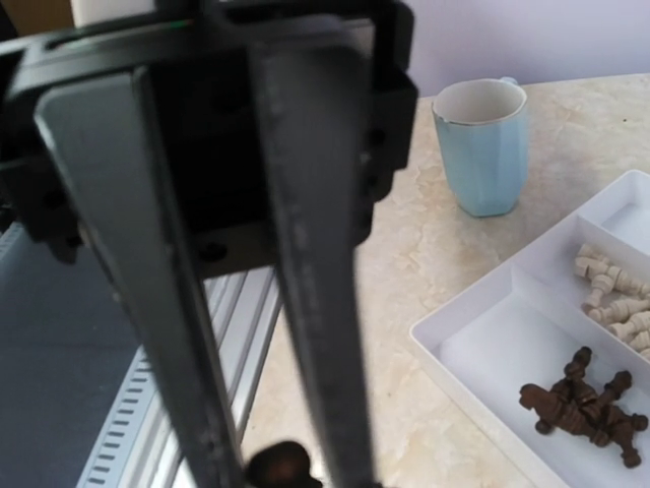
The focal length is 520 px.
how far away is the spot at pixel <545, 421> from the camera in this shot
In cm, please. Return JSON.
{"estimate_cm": 30.7}
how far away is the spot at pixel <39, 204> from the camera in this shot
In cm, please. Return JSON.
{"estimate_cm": 10.7}
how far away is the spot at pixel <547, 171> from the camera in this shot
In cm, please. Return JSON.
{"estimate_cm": 50.9}
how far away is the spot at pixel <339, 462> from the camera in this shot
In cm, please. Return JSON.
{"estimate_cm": 7.0}
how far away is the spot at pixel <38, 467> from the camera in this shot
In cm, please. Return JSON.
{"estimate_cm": 39.3}
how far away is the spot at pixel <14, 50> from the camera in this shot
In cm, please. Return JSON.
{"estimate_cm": 9.5}
